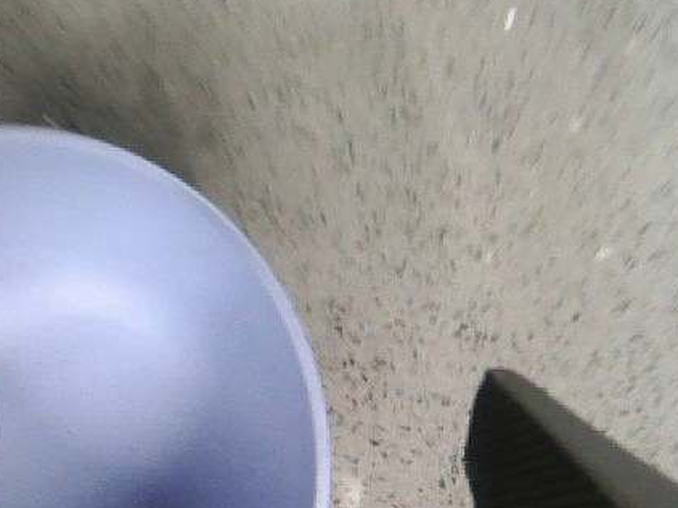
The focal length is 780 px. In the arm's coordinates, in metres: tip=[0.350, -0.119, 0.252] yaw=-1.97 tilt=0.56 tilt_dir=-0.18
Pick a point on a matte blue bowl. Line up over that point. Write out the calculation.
Matte blue bowl: pixel (36, 261)
Going straight down, the gripper lands at: (282, 404)
Error right in the image ≈ -0.077 m
Error up in the image ≈ 0.042 m
Image right, in the arm's axes = (cos(yaw), sin(yaw)) = (cos(-1.97), sin(-1.97)) = (-0.389, -0.921)
Image up, in the arm's axes = (-sin(yaw), cos(yaw)) = (0.921, -0.389)
Move = error right × image right + error up × image up = -0.077 × (-0.389, -0.921) + 0.042 × (0.921, -0.389) = (0.069, 0.055) m
Target = tip + move = (0.350, -0.119) + (0.069, 0.055) = (0.419, -0.064) m
Distance to move = √(0.069² + 0.055²) = 0.088 m
Lined up before moving (within 0.02 m)? 0.088 ≥ 0.02, so no
